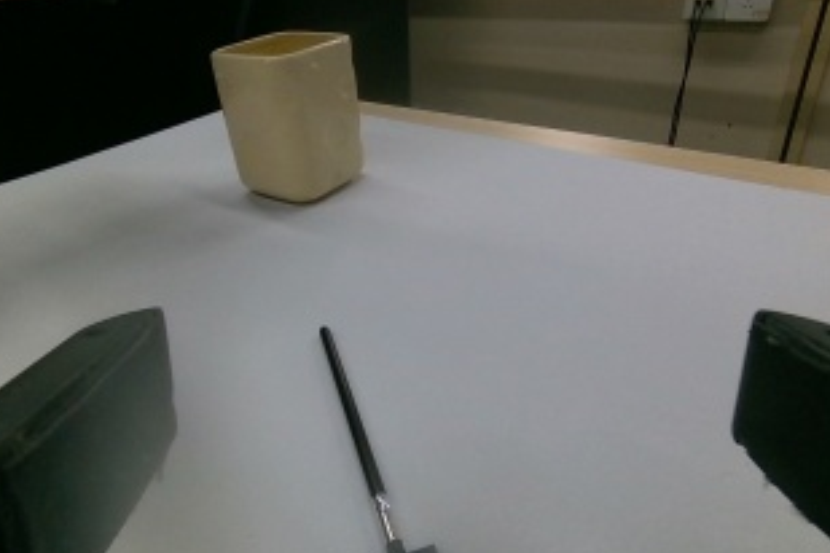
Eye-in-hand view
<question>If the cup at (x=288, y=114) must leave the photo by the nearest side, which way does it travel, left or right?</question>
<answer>left</answer>
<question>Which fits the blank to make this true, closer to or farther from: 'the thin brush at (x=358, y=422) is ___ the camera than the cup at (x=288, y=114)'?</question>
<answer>closer to</answer>
